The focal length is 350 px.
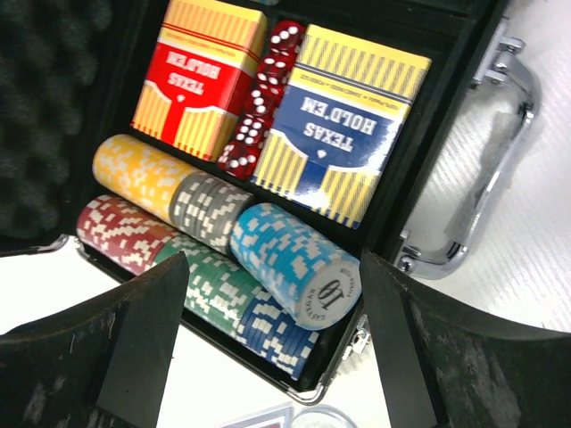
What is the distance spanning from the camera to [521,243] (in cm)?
18.2

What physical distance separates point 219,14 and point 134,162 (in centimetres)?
10.3

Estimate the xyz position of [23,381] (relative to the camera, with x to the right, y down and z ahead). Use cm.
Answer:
(-4.3, 2.7, 5.6)

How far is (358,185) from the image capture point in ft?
0.59

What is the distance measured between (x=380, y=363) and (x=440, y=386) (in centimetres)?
4.8

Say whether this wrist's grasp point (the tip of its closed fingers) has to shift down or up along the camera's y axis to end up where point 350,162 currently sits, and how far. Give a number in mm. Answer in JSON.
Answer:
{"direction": "up", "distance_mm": 47}

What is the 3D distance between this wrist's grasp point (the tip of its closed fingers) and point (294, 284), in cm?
1.7

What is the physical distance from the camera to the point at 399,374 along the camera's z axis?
10.0cm

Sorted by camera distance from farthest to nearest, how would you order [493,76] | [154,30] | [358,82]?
[154,30] > [358,82] > [493,76]

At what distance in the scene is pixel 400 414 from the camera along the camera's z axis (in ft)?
0.33

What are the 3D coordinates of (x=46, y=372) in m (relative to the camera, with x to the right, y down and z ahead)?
(-0.043, 0.028, 0.061)

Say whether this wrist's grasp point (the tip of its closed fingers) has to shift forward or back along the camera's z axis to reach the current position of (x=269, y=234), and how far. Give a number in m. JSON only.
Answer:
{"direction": "forward", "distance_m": 0.031}

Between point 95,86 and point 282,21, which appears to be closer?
point 282,21

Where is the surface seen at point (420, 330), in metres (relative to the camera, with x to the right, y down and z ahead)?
(0.032, 0.027, 0.083)

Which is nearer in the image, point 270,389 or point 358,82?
point 358,82

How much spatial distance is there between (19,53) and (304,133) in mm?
164

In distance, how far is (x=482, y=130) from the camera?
0.611 feet

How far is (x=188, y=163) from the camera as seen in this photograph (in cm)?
22.4

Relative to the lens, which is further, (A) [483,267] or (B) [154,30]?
(B) [154,30]

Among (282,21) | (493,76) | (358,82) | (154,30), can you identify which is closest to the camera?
(493,76)

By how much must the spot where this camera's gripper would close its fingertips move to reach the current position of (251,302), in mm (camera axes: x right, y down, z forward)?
(-14, 28, 44)

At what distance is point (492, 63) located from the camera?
15.7 centimetres

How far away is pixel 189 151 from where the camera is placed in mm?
216

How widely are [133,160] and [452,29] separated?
0.645 ft

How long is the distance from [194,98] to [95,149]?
0.08 m

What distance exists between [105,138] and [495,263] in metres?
0.25

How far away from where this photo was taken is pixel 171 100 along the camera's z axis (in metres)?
0.22
